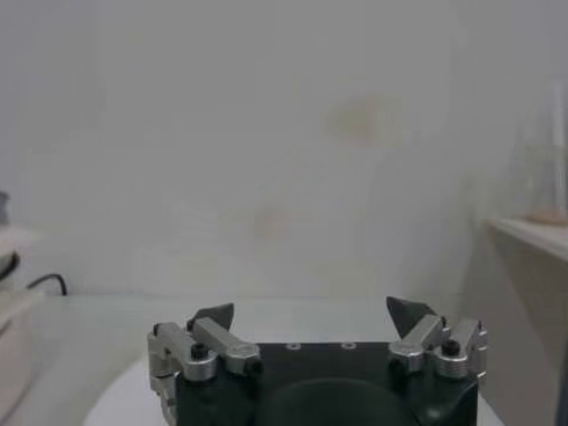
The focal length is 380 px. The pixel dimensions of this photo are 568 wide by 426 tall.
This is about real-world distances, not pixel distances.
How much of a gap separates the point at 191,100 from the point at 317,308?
40.7 cm

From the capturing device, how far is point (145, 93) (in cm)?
63.8

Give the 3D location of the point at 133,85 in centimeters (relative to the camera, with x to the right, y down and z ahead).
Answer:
(-24.8, -21.1, 63.7)

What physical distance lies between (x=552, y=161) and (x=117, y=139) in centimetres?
71.9

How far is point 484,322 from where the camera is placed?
70.8cm

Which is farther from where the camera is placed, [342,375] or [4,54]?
[4,54]

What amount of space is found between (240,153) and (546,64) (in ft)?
1.757

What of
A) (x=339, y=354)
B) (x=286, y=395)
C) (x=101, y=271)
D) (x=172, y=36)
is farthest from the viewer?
(x=101, y=271)

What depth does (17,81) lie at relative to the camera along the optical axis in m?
0.640

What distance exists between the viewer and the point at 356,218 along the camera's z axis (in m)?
0.672

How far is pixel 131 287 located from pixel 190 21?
1.524ft

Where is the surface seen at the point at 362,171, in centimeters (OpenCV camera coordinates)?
(13.6, -7.1, 65.7)

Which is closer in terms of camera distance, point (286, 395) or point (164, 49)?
point (286, 395)

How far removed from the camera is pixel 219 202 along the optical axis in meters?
0.665

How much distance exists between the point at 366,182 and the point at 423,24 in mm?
269

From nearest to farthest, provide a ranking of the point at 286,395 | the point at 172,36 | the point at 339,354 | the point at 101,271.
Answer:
the point at 286,395
the point at 339,354
the point at 172,36
the point at 101,271

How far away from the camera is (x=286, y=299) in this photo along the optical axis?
685 mm

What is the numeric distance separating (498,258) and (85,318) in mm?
719

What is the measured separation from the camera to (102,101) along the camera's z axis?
2.114 feet

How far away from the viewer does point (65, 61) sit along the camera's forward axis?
63.5cm

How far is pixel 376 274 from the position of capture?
0.692 metres

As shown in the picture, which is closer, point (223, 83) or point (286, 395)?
point (286, 395)

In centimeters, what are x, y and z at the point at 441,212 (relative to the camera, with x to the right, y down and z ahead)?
(28.1, -0.1, 67.2)
